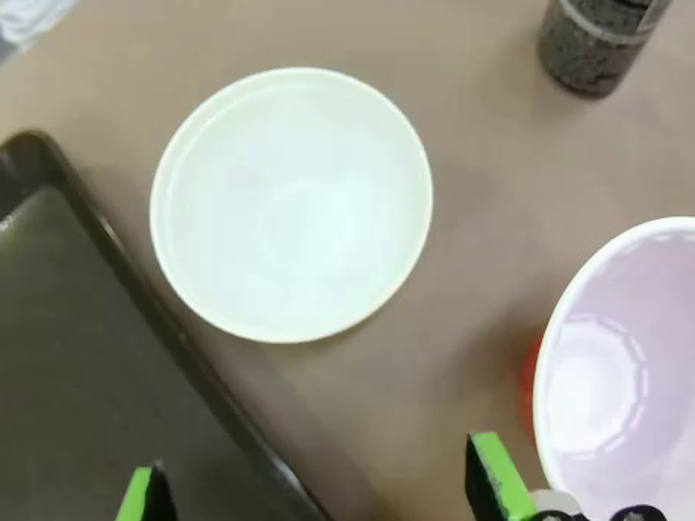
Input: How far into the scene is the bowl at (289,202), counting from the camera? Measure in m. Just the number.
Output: 0.249
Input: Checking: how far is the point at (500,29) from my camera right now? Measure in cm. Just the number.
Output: 27.2
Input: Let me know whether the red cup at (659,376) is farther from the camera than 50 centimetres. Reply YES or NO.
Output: NO
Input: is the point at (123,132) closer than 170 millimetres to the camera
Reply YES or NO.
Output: NO
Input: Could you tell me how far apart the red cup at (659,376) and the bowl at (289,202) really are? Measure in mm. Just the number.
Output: 188
